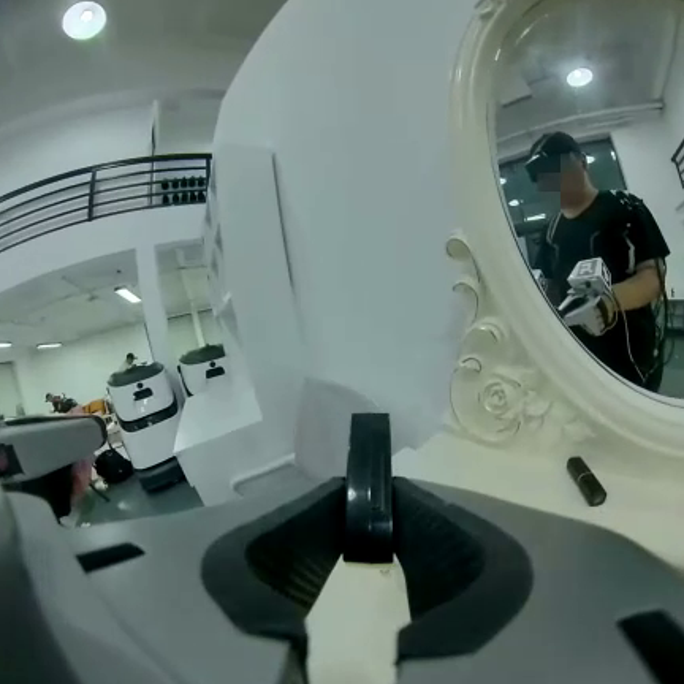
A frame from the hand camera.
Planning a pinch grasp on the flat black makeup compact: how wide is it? Approximately 2.0 centimetres.
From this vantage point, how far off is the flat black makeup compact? Around 9.5 centimetres.
